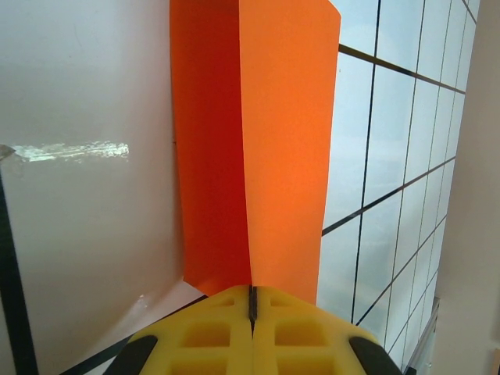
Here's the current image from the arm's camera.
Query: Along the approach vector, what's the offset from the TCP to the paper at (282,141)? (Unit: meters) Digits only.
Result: 0.041
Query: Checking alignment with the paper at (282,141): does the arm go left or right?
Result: right
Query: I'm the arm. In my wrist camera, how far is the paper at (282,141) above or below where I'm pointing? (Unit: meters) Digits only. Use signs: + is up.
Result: 0.037
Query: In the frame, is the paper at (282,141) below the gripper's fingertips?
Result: no
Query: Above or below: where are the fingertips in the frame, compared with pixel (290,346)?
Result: above
